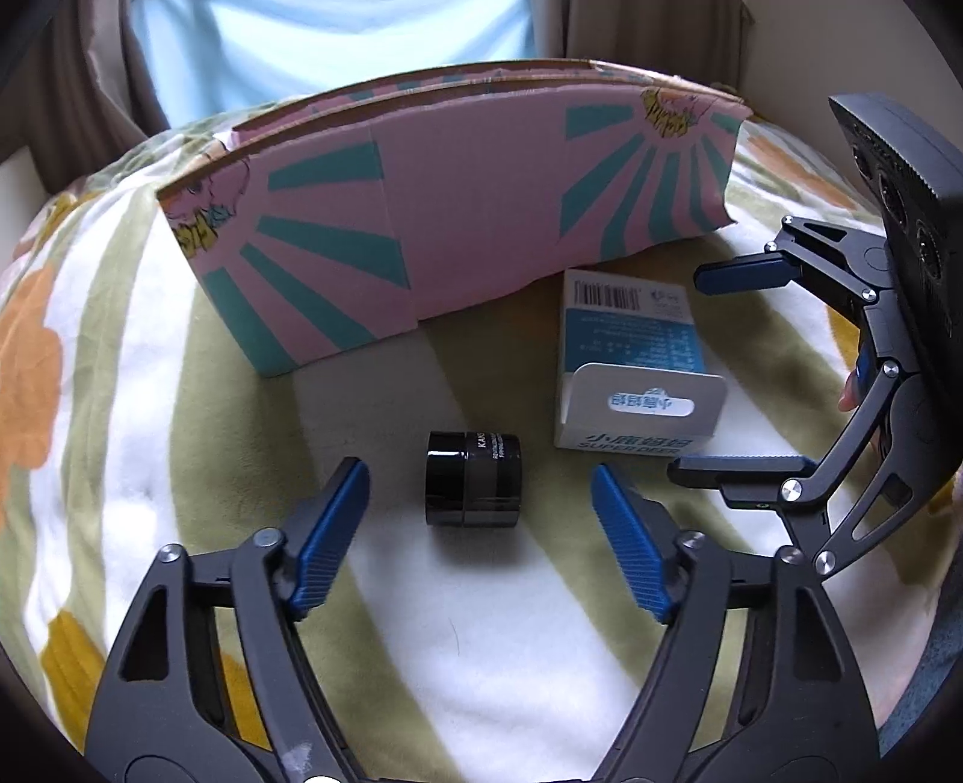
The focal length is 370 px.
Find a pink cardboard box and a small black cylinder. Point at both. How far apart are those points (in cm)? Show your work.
Pink cardboard box: pixel (352, 224), depth: about 12.5 cm
Small black cylinder: pixel (473, 471), depth: about 11.7 cm
Difference in the image plane: about 9.8 cm
Depth difference = 12.5 - 11.7 = 0.8 cm
Distance = sqrt(difference in the image plane^2 + depth difference^2) = sqrt(9.8^2 + 0.8^2) = 9.8 cm
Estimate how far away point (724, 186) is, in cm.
19.4
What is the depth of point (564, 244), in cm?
17.3
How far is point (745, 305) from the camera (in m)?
0.19
